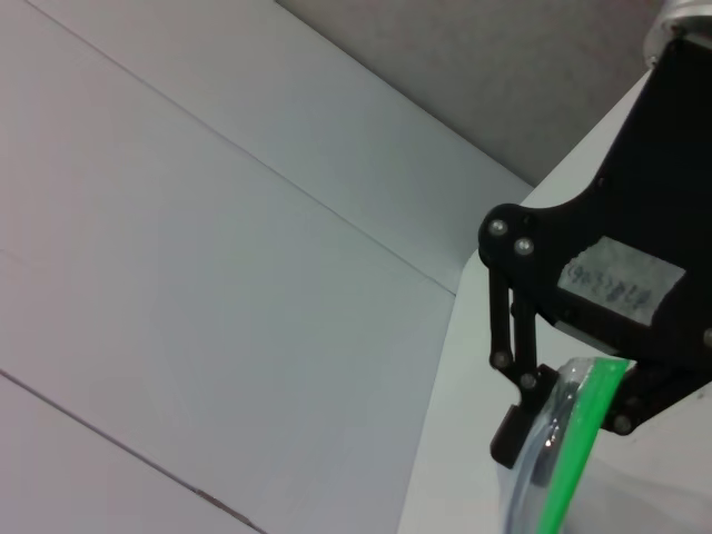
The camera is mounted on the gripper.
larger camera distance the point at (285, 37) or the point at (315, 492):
the point at (285, 37)
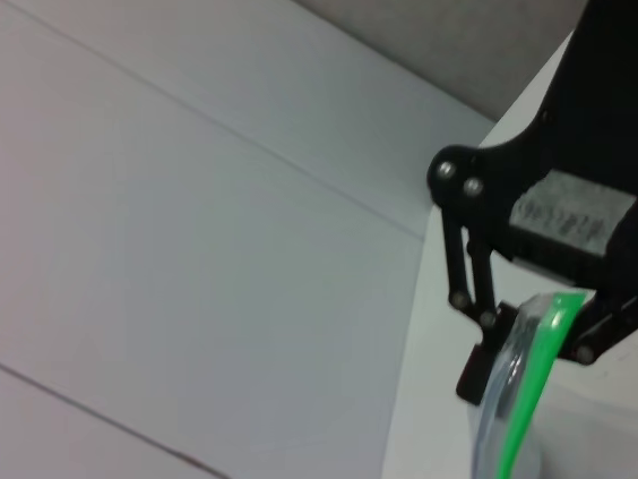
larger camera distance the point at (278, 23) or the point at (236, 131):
the point at (278, 23)
